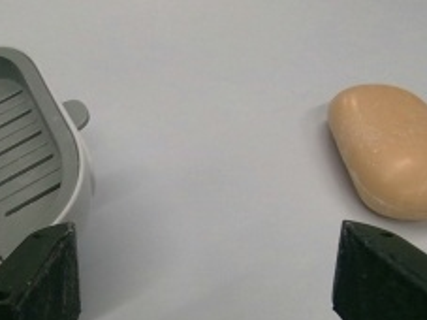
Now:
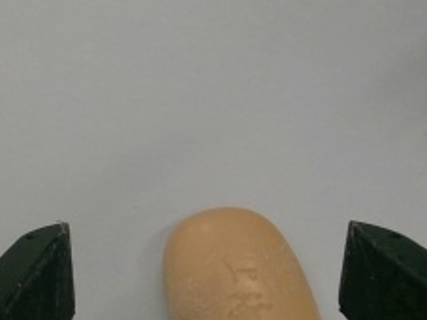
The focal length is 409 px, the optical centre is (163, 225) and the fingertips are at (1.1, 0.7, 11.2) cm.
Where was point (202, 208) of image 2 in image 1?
[352, 84]
